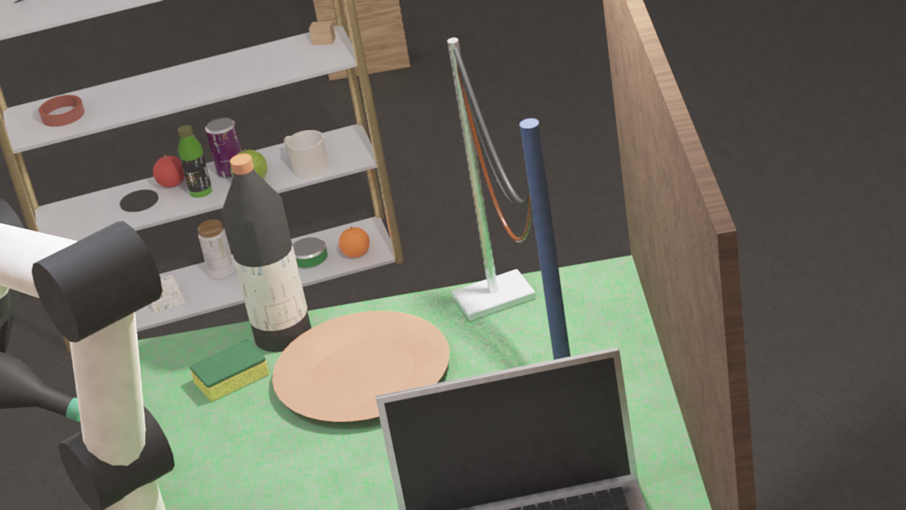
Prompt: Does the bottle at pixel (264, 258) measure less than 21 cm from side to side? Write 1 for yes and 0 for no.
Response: 1

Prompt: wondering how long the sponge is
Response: The real-world length of the sponge comes to approximately 10 cm.

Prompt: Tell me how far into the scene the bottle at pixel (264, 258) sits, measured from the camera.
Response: The bottle at pixel (264, 258) has a depth from the camera of 269 cm.

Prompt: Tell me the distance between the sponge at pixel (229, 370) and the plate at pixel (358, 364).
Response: Straight-line distance, the sponge at pixel (229, 370) to the plate at pixel (358, 364): 19 cm.

